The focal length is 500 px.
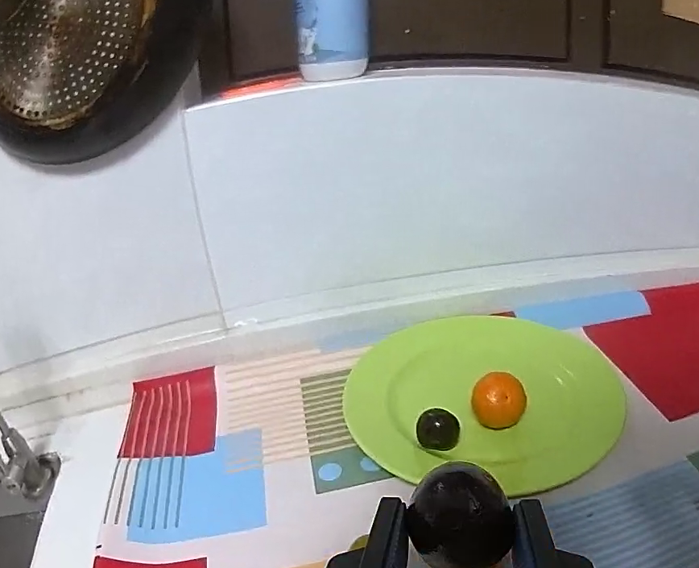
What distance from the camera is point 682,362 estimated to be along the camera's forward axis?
37.8 cm

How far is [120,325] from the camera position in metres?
0.43

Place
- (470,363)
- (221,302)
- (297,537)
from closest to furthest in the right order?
(297,537) < (470,363) < (221,302)

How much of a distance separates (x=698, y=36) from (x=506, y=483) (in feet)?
1.83

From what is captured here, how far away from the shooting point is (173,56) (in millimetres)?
330

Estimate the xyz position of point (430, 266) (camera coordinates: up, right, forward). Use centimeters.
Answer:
(1.7, 7.4, 45.6)

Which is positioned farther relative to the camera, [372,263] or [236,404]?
[372,263]

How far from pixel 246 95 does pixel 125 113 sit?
97 millimetres

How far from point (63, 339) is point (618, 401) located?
1.637ft

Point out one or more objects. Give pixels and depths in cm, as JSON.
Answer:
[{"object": "dark round fruit", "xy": [458, 519], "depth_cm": 9.4}, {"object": "green plate", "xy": [569, 355], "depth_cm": 38.5}]

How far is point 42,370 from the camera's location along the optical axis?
43.1 cm

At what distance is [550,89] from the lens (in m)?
0.40

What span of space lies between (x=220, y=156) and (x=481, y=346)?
0.28 m

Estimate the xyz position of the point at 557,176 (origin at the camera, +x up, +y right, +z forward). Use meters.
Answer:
(0.108, 0.189, 0.431)

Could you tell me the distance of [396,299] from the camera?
459 mm

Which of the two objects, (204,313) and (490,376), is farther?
(204,313)

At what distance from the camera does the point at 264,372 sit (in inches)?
16.92

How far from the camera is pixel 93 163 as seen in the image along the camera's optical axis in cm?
37.2
